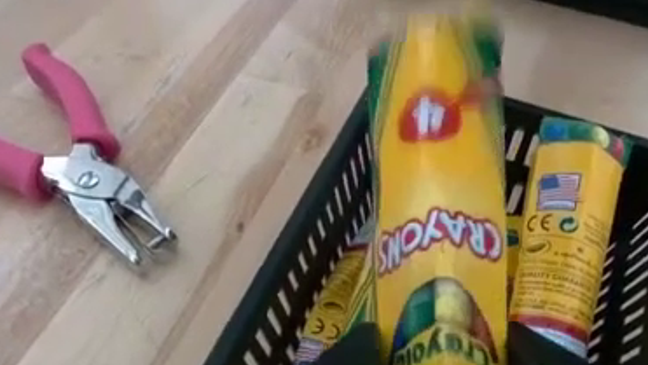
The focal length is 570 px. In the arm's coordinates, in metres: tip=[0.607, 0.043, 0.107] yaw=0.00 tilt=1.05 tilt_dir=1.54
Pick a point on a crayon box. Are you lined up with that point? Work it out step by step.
Crayon box: at (430, 245)
Spot straight below the gripper: (435, 342)
Gap right in the image ≈ -0.003 m
Gap up in the image ≈ 0.010 m
Image right, in the arm's axes = (cos(yaw), sin(yaw)) = (cos(0.00), sin(0.00)) = (1.000, 0.000)
Image up, in the arm's axes = (-sin(yaw), cos(yaw)) = (0.000, 1.000)
Move = gap right × image right + gap up × image up = -0.003 × (1.000, 0.000) + 0.010 × (0.000, 1.000) = (-0.003, 0.010) m
Target = tip + move = (0.607, 0.043) + (-0.003, 0.010) = (0.604, 0.053) m
Length of the move = √((-0.003)² + 0.010²) = 0.010 m
Lined up (within 0.02 m)? 0.010 < 0.02, so yes
